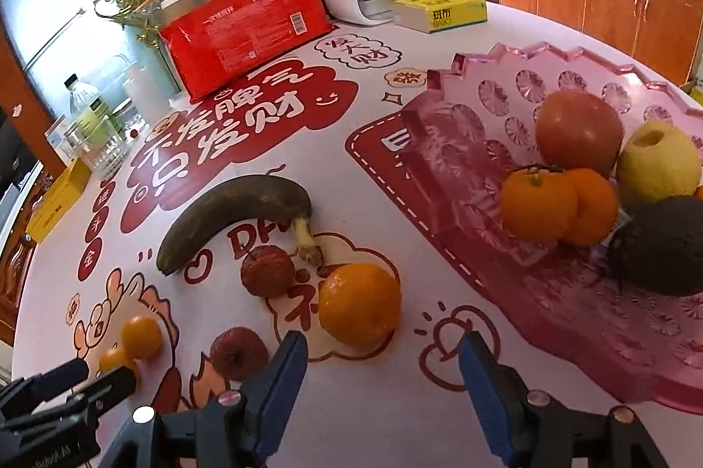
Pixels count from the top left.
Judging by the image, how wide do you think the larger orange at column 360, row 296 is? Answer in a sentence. I'd estimate 3.8 cm.
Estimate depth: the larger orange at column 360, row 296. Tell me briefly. Somewhere near 13.8 cm.
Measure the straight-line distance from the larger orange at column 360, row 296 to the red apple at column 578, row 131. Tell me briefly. Around 15.7 cm, point to point.
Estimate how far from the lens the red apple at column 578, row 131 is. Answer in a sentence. I'd say 14.8 cm.
